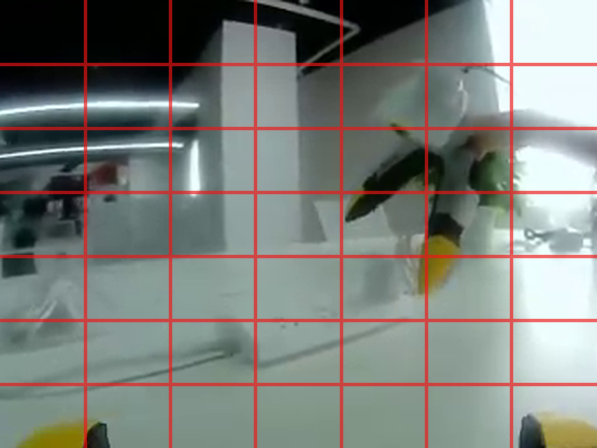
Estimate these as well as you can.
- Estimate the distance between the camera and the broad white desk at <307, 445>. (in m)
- 0.18 m
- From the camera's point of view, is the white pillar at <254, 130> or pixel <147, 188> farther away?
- pixel <147, 188>
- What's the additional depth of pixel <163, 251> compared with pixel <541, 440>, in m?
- 1.21 m
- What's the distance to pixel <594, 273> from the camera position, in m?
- 0.55 m
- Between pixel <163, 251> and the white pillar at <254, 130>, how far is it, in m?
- 1.78 m
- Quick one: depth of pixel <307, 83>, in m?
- 3.87 m
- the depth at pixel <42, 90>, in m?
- 3.20 m
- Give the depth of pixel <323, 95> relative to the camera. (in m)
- 3.66 m
